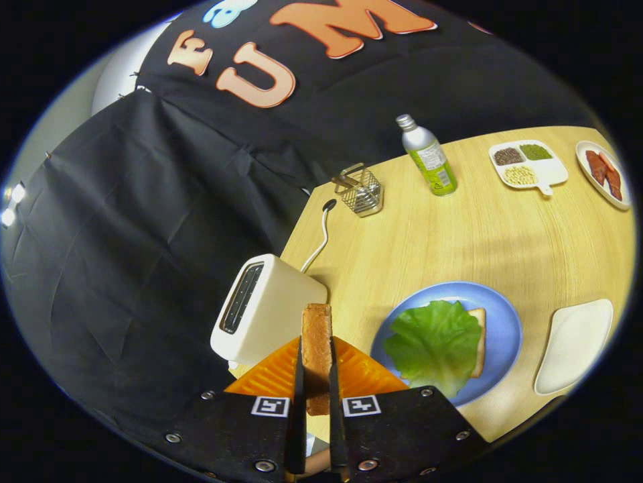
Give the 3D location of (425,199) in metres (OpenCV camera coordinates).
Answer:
(0.221, -0.104, 0.423)

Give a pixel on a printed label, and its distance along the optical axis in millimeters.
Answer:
(435, 162), 326 millimeters

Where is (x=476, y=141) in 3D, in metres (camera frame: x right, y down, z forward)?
(0.395, -0.298, 0.398)

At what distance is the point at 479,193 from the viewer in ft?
1.07

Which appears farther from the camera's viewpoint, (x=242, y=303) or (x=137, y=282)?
(x=137, y=282)

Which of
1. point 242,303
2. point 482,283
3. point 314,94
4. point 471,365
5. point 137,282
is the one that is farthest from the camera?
point 137,282

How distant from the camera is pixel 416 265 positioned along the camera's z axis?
349 millimetres

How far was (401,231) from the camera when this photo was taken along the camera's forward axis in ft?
1.38

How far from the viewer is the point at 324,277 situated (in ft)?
1.61

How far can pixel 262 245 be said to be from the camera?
41.64 inches

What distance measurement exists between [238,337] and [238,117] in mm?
944

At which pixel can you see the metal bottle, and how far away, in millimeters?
(418,137), 302 millimeters

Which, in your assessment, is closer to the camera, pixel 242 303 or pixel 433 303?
pixel 433 303

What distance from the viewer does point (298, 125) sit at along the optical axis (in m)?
0.73

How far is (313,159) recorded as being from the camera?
92.1 centimetres

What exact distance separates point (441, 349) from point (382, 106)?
0.69 metres

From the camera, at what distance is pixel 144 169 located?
71.3cm

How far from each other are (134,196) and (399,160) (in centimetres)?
106.7

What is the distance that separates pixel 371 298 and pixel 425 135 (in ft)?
1.11
